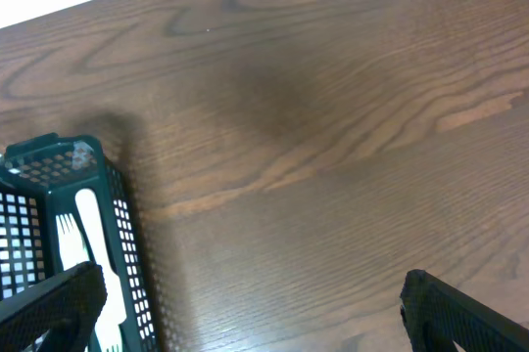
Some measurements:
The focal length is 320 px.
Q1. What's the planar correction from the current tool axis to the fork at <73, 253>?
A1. 0.204 meters to the left / 0.162 meters down

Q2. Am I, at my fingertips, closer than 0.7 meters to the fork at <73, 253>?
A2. yes

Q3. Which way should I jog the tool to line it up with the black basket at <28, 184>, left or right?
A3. left

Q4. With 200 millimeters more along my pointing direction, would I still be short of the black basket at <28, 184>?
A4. yes

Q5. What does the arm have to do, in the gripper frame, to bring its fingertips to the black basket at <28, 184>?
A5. 0.251 meters to the left / 0.086 meters down / 0.244 meters forward

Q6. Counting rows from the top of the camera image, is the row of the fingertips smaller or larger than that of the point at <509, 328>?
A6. smaller

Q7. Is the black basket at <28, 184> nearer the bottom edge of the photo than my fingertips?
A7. no

